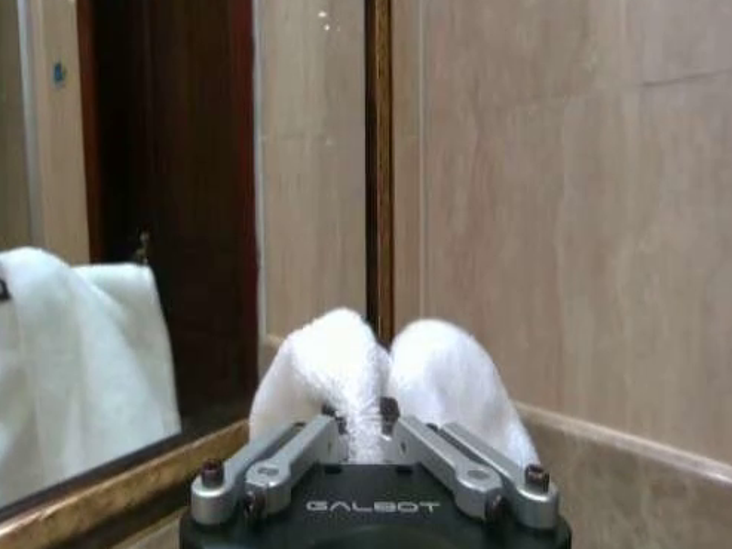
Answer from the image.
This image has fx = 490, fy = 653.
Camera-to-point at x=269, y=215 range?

885 mm

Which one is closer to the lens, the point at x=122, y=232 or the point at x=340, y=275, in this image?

The point at x=340, y=275

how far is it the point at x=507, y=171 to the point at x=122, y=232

1144 mm

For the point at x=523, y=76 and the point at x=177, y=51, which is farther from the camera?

The point at x=177, y=51

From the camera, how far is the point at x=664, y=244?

519 mm

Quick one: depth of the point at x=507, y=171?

616 mm

